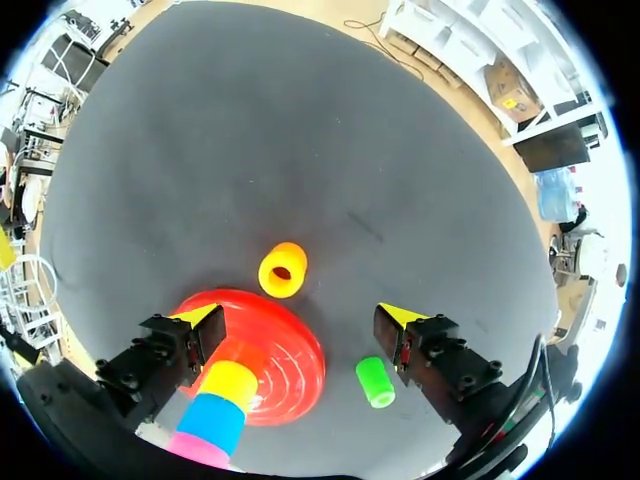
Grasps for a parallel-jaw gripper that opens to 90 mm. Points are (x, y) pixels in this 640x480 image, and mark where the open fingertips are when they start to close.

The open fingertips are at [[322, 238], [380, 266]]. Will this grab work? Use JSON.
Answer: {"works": false, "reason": "misses"}

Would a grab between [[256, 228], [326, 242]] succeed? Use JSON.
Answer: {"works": false, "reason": "slips"}

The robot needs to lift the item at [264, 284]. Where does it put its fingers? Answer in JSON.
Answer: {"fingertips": [[256, 249], [316, 279]]}

